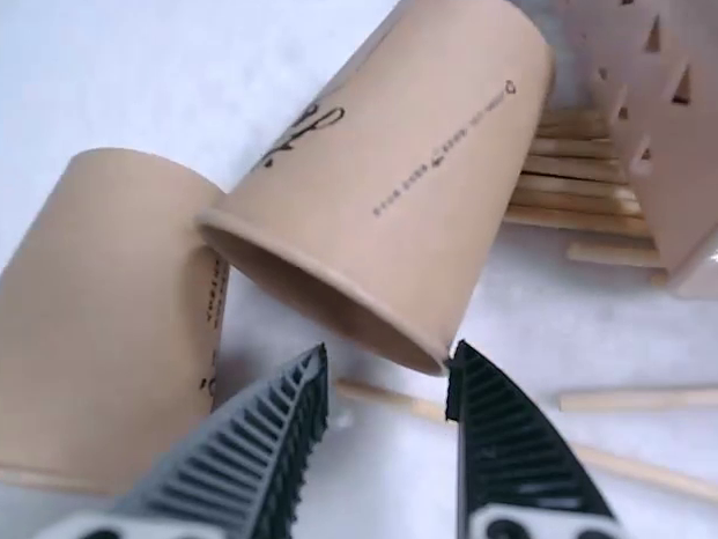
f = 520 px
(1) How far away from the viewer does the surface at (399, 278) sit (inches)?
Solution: ~4.1 in
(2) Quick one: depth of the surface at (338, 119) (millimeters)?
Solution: ~111 mm
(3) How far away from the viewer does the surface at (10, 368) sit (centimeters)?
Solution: ~10.7 cm
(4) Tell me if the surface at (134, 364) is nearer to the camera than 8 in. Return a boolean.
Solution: true
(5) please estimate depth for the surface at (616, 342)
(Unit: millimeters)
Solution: ~147 mm
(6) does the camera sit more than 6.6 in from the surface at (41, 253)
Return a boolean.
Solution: false
